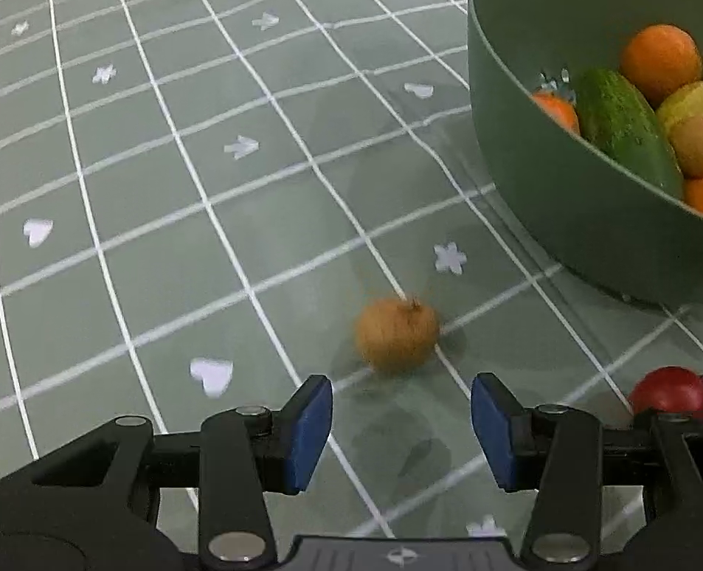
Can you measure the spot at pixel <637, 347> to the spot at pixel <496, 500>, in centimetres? 8.6 cm
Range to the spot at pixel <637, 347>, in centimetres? 19.8 cm
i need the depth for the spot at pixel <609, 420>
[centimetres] 18.1 cm
